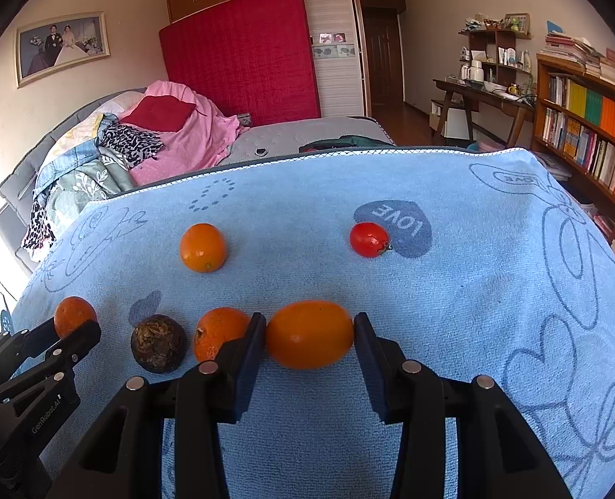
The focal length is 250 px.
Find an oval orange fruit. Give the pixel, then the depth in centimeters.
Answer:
(309,328), 10.5 centimeters

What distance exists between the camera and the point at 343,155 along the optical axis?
12.62 inches

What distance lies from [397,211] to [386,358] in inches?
6.23

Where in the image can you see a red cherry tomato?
(369, 240)

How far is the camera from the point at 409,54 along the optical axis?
3219 mm

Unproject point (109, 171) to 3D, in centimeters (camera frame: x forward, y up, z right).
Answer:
(71.5, 30.5, -75.6)

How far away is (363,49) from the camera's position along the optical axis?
7.504 feet

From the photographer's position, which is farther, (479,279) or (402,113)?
(402,113)

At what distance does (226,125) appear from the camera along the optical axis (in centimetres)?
168.1

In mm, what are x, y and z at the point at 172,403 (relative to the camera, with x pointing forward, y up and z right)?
(59, -47, -42)

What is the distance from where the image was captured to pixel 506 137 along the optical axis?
1435 millimetres

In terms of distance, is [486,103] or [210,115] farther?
[210,115]

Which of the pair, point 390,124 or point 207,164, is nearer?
point 207,164

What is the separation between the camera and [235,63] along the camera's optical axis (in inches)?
86.01

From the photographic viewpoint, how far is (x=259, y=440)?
0.322 feet

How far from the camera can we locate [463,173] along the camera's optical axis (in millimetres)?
248

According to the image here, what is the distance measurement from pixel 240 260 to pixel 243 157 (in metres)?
1.329

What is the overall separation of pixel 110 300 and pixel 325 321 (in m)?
0.196

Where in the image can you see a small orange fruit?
(203,246)

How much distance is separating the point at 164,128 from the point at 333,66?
219.1 centimetres
